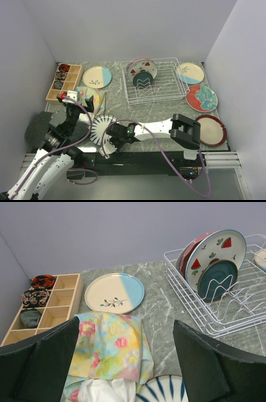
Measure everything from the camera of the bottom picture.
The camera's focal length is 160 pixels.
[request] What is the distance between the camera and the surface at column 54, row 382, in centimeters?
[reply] roughly 10.3cm
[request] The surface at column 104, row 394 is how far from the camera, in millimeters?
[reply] roughly 329mm
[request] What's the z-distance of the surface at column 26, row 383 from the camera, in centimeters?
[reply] roughly 7.6cm
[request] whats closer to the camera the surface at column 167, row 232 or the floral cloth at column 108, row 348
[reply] the floral cloth at column 108, row 348
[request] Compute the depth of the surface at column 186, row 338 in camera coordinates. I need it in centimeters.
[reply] roughly 11.2cm
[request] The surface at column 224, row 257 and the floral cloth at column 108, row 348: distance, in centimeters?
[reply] roughly 44.3cm
